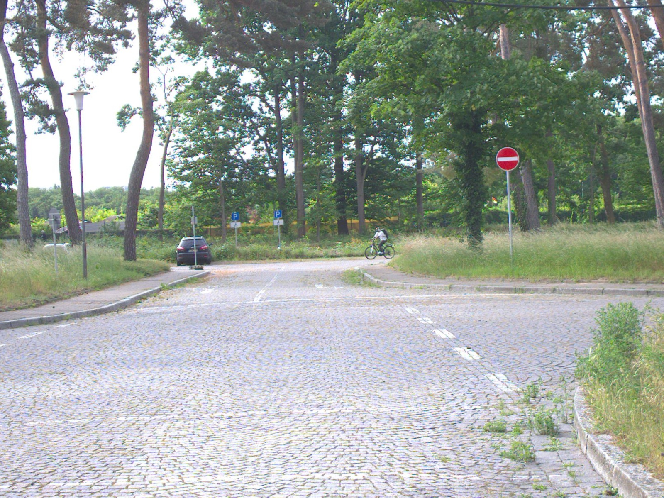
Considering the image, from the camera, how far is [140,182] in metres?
57.2

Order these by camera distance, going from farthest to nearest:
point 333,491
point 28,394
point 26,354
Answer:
point 26,354 > point 28,394 > point 333,491

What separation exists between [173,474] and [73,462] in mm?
903

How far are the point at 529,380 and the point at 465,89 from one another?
84.7 ft

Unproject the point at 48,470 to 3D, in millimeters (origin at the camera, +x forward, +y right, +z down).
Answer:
(9156, -1825, 1418)

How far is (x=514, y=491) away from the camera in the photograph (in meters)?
8.32

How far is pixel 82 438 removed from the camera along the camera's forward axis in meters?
10.7

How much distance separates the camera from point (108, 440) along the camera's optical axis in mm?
10385

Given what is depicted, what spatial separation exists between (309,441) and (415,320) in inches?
499

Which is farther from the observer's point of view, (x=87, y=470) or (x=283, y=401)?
(x=283, y=401)

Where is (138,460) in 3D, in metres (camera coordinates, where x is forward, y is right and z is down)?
(9.46, -1.28, 1.40)

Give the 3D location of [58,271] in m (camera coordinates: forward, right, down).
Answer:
(35.84, -6.89, 0.55)

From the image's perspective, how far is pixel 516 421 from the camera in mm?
10972

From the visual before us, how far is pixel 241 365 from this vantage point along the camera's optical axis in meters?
15.6

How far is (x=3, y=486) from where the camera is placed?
8.72 m

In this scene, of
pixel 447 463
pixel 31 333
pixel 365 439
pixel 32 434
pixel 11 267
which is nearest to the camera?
pixel 447 463

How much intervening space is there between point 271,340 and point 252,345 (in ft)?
1.98

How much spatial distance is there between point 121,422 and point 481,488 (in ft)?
13.0

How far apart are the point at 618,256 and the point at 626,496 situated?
83.5 ft

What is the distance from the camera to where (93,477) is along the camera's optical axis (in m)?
8.83

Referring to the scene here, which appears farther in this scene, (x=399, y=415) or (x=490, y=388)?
(x=490, y=388)

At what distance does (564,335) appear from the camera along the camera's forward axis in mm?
18547

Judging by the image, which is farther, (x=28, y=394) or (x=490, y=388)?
(x=28, y=394)
